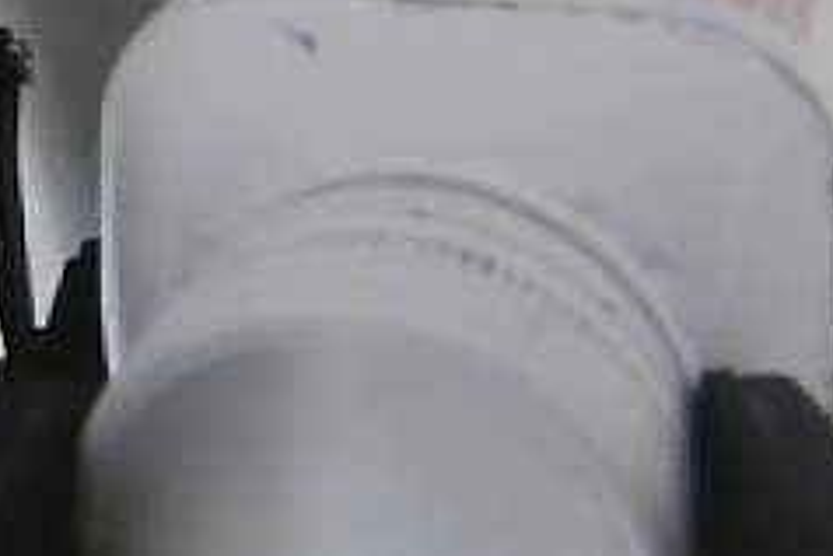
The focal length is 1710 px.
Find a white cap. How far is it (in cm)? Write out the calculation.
Location: (386, 477)
Edge pixels: (84, 497), (683, 508)
Span in pixels = sqrt((683 - 84)^2 + (508 - 497)^2) = 599 px
Actual span ≈ 3.7 cm
Distance = focal length * actual span / span in pixels = 1710 * 3.7 / 599 = 10.6 cm
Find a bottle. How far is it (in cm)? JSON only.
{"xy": [456, 187], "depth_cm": 11.2}
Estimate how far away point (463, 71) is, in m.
0.119
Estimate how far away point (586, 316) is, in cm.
10.5
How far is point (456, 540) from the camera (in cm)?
10.1
